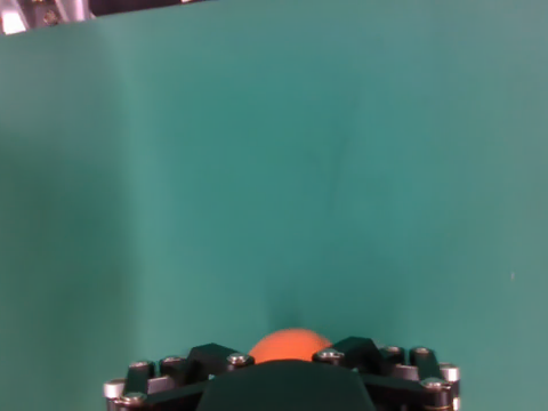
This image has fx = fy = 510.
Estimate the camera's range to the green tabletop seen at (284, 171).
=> approximately 31.5 cm
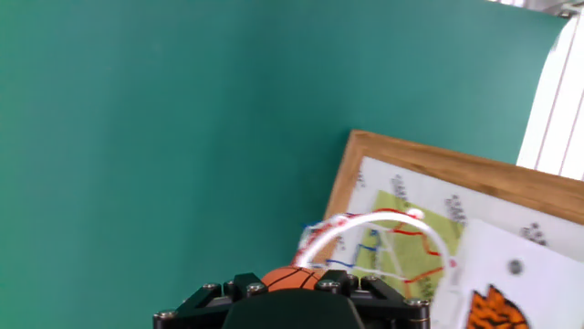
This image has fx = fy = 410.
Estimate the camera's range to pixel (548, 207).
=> approximately 29.1 cm
